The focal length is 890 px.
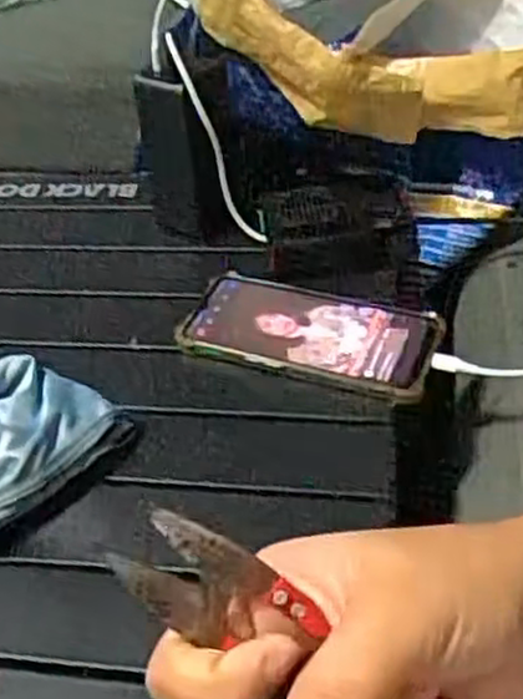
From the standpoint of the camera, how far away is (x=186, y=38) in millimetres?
708

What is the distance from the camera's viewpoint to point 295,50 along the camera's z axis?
640 millimetres

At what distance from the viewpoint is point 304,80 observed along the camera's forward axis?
0.658 m

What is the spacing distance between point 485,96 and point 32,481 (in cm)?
43.1

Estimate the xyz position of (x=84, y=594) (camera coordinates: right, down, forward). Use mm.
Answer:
(-94, 129, 465)

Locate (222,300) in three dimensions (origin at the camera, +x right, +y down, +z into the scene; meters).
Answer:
(-0.028, -0.034, 0.626)

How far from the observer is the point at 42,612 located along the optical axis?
18.02 inches

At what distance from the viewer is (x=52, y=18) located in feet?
3.983

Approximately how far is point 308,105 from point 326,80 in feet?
0.114

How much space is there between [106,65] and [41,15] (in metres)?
0.184

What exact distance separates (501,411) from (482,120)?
22.9 centimetres

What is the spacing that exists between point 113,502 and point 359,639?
31.3 centimetres

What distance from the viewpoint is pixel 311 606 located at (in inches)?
9.29

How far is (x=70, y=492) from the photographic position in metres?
0.516

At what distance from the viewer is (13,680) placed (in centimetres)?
42.9

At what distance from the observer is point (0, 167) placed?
3.856 ft

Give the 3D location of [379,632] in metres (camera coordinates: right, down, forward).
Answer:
(0.028, 0.067, 0.214)

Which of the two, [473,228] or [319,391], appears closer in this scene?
[319,391]

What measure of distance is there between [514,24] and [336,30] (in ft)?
1.858
